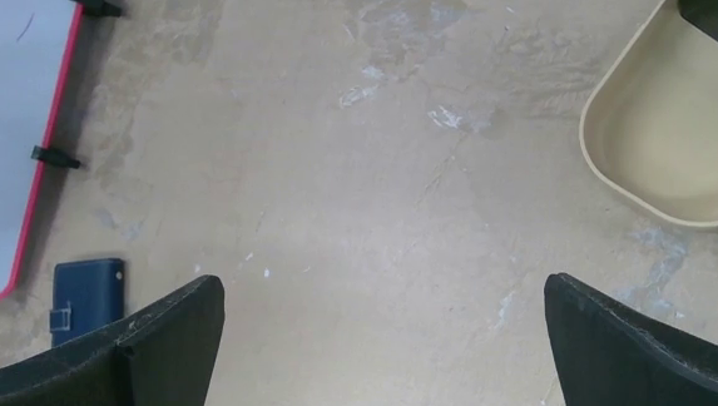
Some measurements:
The distance between the lens and point column 186, row 232 is 18.6 inches.
Of point column 459, row 49 and point column 172, row 172, the shallower in depth is point column 459, row 49.
Going straight from point column 172, row 172 to point column 459, row 49 covers 10.6 inches.
Of point column 227, row 35 and point column 456, row 351, the more distant from the viewpoint is point column 227, row 35.
In this image, the depth of point column 346, row 347 is roughly 15.3 inches.
The range from the camera to point column 275, row 60 is 17.9 inches.
